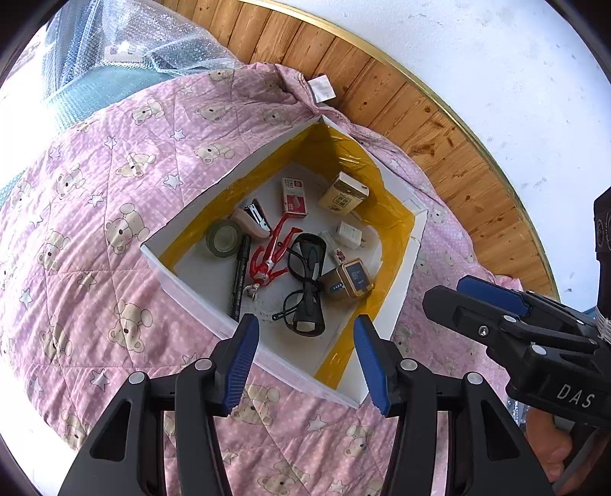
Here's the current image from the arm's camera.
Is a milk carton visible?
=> No.
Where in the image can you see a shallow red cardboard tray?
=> Not in view.
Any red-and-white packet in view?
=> Yes.
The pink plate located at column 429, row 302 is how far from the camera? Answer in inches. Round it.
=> Pink plate not found.
